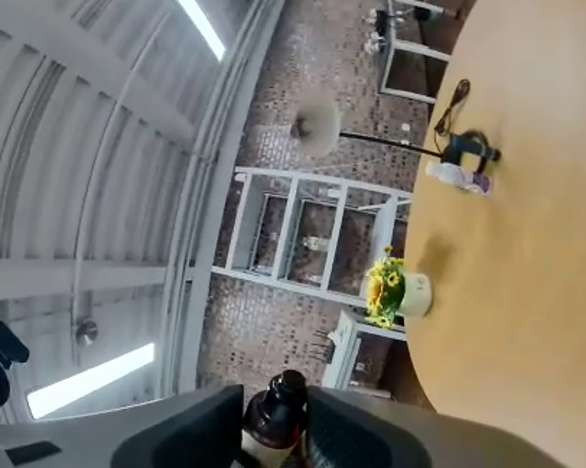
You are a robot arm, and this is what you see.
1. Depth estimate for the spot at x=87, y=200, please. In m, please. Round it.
Roughly 1.30 m.
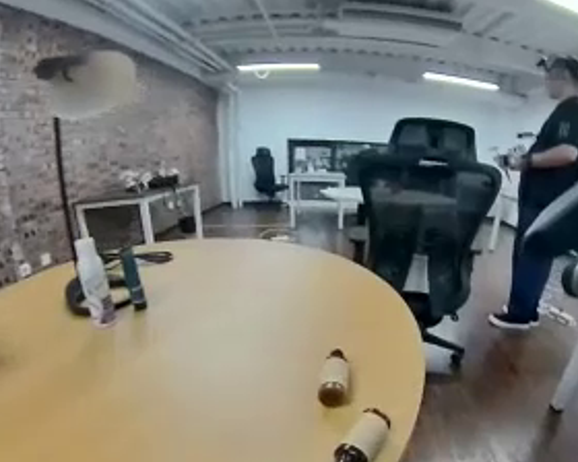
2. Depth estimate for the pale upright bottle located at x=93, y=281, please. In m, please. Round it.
Roughly 0.47 m.
